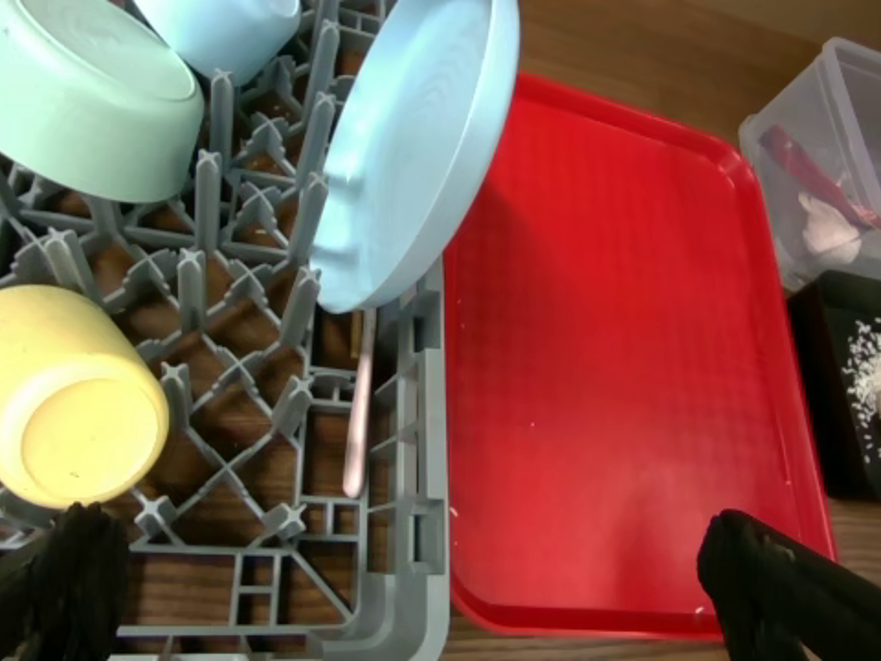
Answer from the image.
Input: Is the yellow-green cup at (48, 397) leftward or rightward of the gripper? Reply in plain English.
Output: Left, judging by the image.
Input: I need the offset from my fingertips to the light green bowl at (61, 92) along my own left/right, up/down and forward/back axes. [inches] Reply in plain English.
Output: Go 6 in left, 2 in up and 7 in forward.
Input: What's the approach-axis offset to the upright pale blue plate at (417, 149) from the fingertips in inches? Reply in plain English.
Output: Estimated 10 in.
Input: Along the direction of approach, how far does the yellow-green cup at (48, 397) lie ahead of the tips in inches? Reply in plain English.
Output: Roughly 4 in.
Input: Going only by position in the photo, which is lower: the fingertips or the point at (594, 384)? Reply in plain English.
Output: In the photo, the fingertips appear lower than the point at (594, 384).
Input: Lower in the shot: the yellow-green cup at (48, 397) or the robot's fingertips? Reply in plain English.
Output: The robot's fingertips are lower in the shot.
